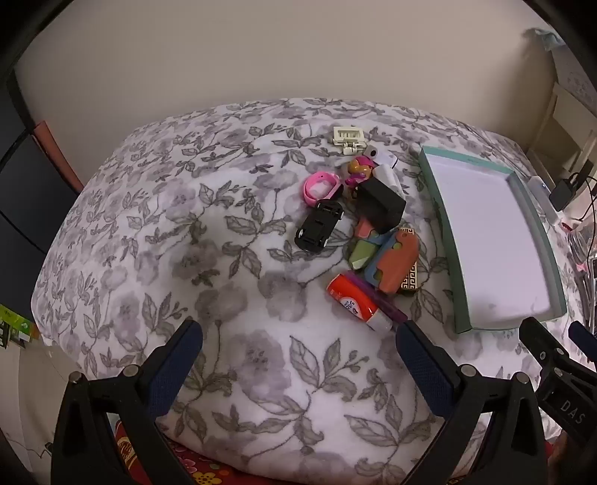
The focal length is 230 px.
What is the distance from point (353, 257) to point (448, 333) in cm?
14.0

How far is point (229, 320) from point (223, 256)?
8.2cm

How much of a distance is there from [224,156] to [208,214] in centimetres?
14.2

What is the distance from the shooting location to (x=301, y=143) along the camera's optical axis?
0.369 metres

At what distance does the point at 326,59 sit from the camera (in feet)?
1.282

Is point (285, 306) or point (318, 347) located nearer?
point (318, 347)

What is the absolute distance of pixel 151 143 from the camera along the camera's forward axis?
476 mm

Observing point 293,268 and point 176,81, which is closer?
point 293,268

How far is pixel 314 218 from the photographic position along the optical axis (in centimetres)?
26.3

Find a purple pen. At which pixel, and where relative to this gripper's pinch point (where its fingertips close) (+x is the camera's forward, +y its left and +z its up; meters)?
[377, 302], offset (0.084, -0.079, -0.011)

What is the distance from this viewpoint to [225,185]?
338 millimetres

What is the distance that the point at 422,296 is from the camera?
0.226 m

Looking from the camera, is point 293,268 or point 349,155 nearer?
point 293,268

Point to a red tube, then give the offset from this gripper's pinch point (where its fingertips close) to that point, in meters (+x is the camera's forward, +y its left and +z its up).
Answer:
(353,300), offset (0.080, -0.053, -0.007)

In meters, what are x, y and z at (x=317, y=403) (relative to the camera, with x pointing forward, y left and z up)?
(0.186, -0.019, -0.139)

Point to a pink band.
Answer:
(321,187)

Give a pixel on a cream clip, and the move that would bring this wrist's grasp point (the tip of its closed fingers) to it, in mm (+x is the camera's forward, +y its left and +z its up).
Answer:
(349, 137), offset (196, -82, 225)

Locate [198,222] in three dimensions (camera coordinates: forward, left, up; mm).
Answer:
(307, 143, 50)

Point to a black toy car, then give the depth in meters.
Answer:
(319,225), 0.253 meters

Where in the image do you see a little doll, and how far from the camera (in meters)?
(359, 170), 0.287 meters

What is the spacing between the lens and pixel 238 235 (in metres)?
0.287

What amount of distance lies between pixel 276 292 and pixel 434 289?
0.596 feet

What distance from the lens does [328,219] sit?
260 millimetres
